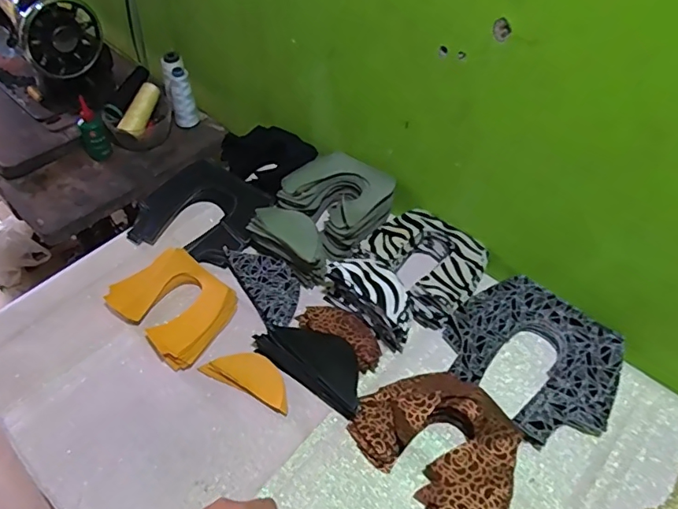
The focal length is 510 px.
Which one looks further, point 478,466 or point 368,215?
point 368,215

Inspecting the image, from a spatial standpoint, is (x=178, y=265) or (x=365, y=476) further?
(x=178, y=265)

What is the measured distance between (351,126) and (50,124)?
588mm

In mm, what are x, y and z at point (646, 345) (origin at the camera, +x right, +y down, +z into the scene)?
(374, 111, 663)

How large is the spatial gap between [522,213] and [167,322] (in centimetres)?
49.2

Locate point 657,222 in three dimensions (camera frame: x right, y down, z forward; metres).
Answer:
(0.329, -0.034, 0.561)

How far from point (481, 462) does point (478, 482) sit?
0.069 feet

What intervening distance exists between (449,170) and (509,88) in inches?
5.80

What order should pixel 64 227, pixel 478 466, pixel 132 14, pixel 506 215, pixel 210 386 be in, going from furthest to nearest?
pixel 132 14 → pixel 64 227 → pixel 506 215 → pixel 210 386 → pixel 478 466

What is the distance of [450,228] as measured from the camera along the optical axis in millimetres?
765

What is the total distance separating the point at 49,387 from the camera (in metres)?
0.620

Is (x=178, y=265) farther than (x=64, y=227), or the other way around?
(x=64, y=227)

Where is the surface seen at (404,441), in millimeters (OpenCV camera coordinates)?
(70, 208, 579)

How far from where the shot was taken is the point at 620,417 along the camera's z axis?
64.2 cm

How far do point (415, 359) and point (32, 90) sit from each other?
90.9cm

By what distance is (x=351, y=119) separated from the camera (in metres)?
0.796

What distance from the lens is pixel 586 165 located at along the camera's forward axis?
579 millimetres

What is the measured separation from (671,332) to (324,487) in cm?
44.2

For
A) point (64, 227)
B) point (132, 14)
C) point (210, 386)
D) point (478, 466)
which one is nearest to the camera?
point (478, 466)

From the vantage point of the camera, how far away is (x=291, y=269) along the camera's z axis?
0.730 m

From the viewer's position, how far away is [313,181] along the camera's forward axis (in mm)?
804

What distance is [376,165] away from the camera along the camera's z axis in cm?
80.8

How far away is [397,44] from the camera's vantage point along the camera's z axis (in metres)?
0.660
